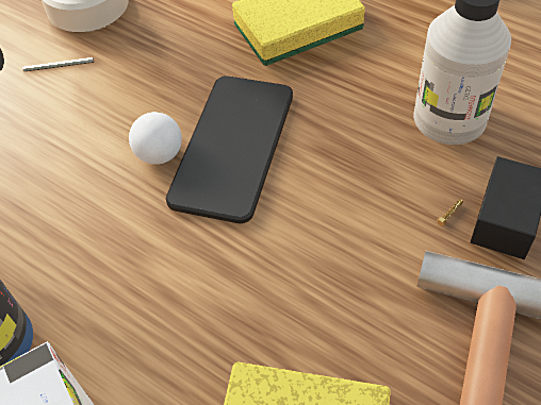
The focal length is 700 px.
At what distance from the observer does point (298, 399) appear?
0.437 metres

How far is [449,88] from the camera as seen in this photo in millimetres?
534

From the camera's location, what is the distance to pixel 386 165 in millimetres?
574

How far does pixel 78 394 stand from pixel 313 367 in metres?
0.188

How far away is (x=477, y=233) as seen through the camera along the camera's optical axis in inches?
20.20

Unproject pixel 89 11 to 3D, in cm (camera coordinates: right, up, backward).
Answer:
(-17.2, 18.3, -66.5)

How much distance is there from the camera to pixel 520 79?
0.622 meters

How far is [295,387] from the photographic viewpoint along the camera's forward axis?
1.447 feet

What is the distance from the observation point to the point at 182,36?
67.7 centimetres

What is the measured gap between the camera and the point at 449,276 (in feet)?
1.589

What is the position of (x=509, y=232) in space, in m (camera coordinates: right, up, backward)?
(0.169, -0.021, -0.497)

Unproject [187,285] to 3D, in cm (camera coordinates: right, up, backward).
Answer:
(-6.1, -6.1, -51.8)

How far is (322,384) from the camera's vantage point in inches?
17.38
